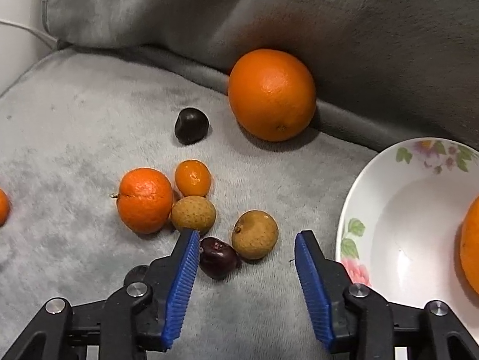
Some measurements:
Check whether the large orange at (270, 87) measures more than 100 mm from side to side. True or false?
False.
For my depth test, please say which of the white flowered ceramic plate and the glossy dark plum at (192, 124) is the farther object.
The glossy dark plum.
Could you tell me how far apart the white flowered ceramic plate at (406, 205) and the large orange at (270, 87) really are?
121 mm.
